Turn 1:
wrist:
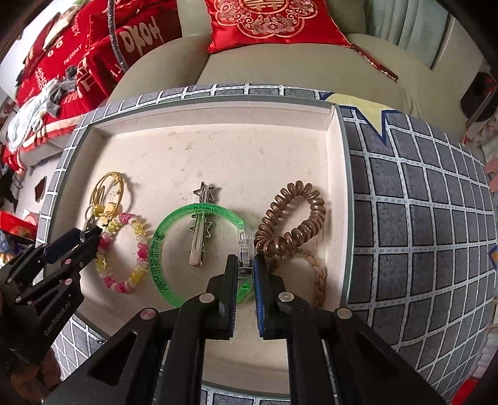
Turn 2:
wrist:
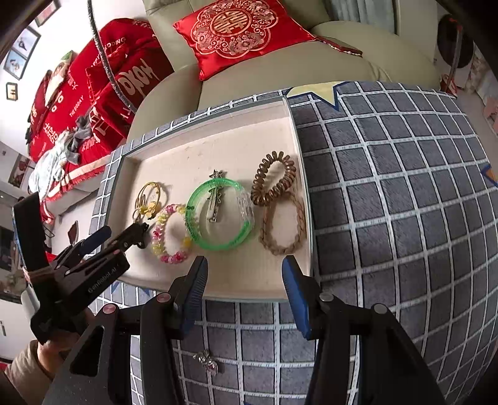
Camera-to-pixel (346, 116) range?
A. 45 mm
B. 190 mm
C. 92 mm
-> B
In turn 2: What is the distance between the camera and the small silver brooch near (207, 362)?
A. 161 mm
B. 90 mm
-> A
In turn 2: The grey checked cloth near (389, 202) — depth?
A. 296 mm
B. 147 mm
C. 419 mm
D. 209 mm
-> B
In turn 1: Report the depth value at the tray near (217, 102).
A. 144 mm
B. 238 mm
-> A
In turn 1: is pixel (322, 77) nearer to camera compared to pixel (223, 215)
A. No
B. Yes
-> A
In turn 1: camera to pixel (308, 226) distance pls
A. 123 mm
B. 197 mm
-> A
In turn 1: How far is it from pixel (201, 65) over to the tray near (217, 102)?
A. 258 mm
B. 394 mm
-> B
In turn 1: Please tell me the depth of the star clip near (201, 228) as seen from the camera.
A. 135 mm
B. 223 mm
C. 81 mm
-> A
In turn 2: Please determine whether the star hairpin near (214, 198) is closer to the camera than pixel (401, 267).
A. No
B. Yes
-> A
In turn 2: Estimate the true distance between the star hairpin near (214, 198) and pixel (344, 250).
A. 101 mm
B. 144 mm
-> B
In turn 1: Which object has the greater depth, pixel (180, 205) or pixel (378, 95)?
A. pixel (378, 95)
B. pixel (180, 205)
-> A
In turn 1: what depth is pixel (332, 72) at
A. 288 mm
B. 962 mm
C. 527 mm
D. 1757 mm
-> A
